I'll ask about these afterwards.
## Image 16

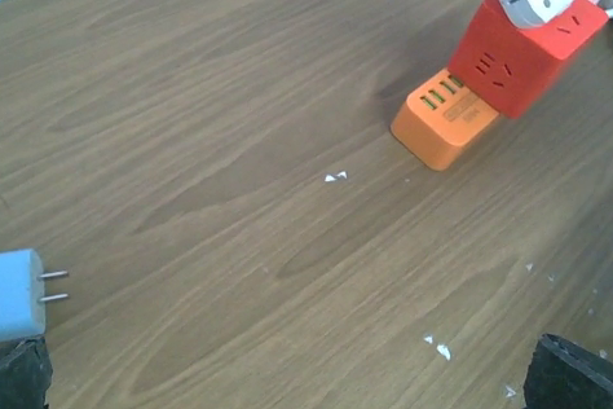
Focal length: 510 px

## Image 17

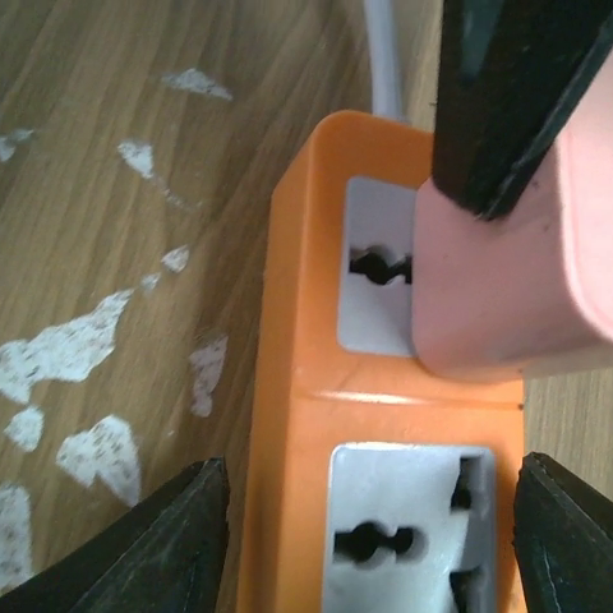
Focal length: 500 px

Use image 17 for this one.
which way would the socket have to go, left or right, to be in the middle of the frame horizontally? left
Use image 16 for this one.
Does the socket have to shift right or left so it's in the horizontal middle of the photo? left
